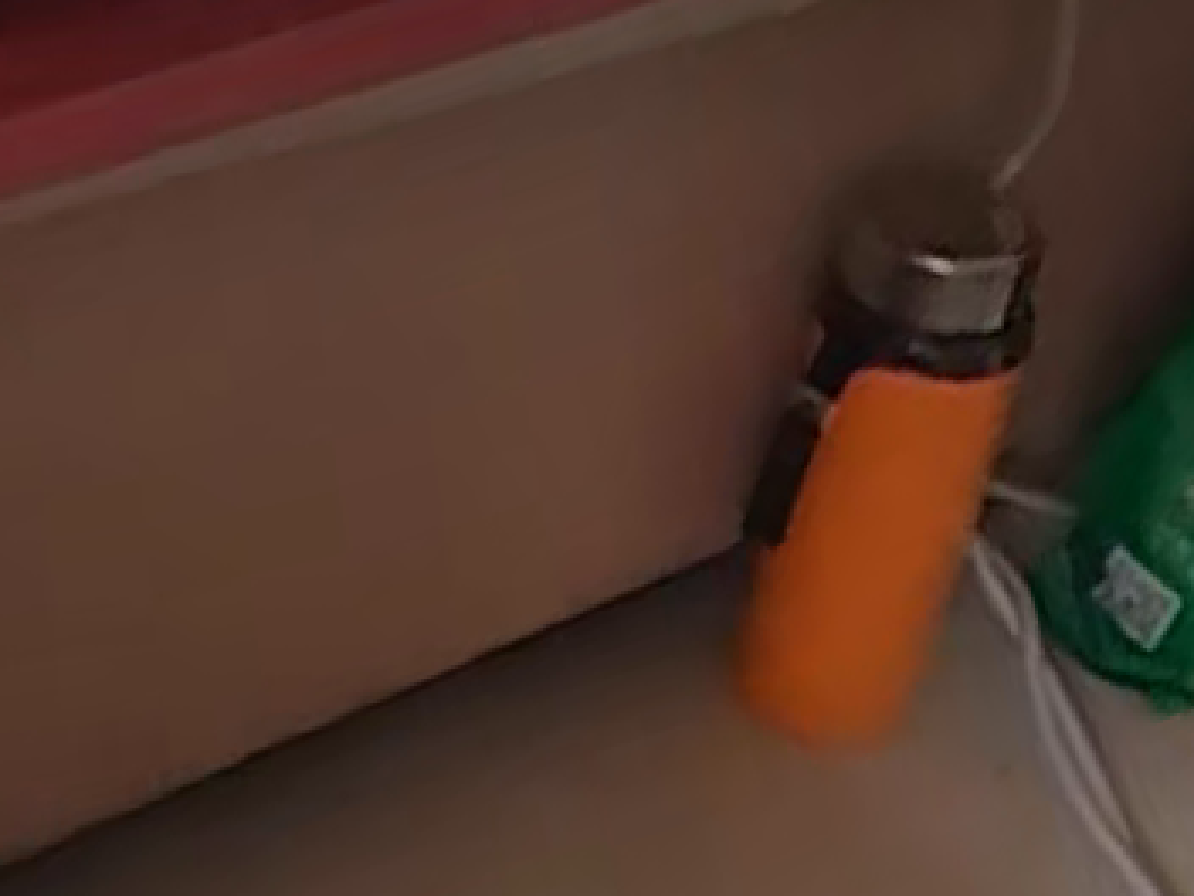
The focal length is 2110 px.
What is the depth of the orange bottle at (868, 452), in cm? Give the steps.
Edges: (968, 170), (792, 733)
Physical size ≈ 22.9 cm
Size in pixels = √((968 − 792)² + (733 − 170)²) = 590 px
Distance = focal length × physical size ÷ size in pixels = 2110 × 22.9 ÷ 590 = 81.9 cm
